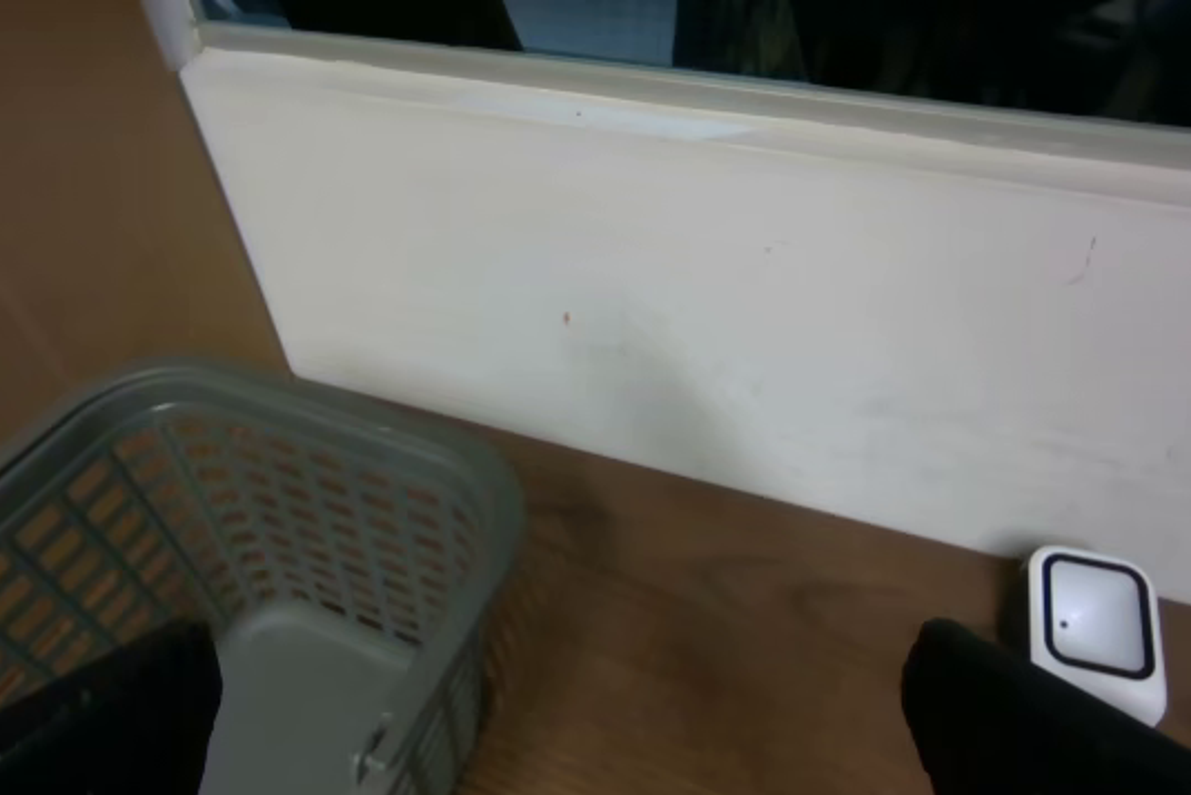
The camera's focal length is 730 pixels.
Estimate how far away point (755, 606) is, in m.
0.640
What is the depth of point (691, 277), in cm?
58.2
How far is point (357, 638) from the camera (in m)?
0.596
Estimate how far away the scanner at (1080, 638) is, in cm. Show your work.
Actual span ≈ 9.4 cm
Opposite edges: (1028, 643), (1161, 631)
Span in pixels = √((1161 − 1028)² + (643 − 631)²) = 134 px
Depth = focal length × actual span ÷ span in pixels = 730 × 9.4 ÷ 134 = 51.2 cm
